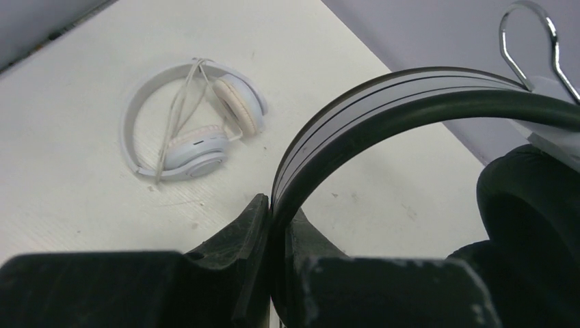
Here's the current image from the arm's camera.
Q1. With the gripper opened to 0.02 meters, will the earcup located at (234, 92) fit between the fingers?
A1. Nope.

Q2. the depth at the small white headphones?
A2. 0.366 meters.

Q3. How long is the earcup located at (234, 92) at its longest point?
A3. 0.091 meters.

